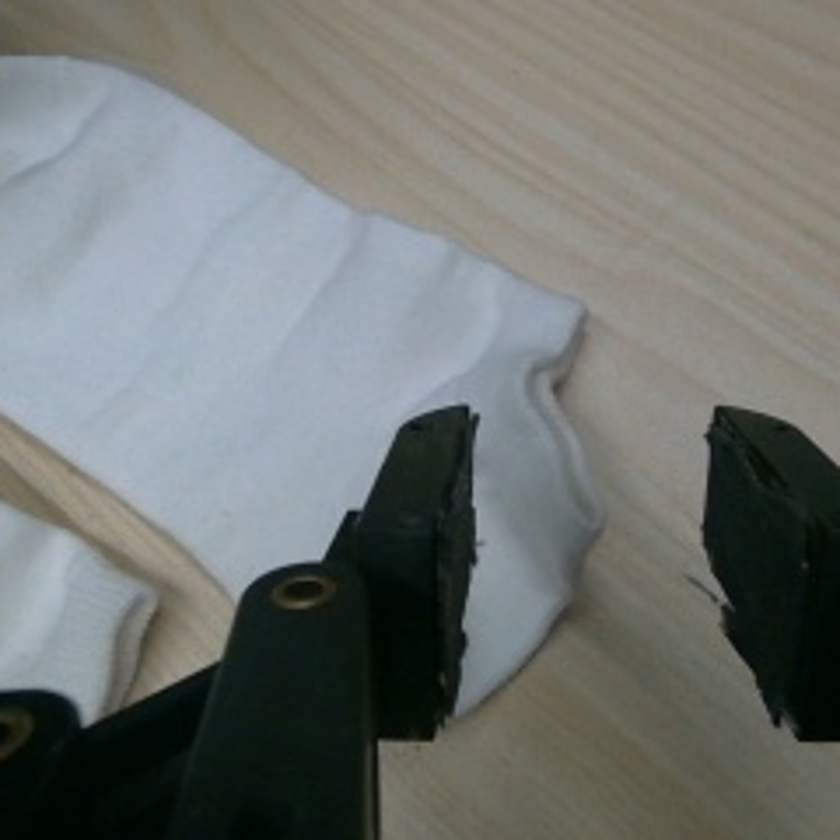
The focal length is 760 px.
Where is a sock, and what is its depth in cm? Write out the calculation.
Position in the image: (208, 323)
Edges: (136, 504), (303, 180)
Apparent size = √((303 − 136)² + (504 − 180)²) = 365 px
Real size ≈ 8.2 cm
Distance = focal length × real size / apparent size = 760 × 8.2 / 365 = 17.1 cm
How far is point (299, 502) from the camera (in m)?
0.152
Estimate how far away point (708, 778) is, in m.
0.132
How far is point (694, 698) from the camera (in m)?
0.137
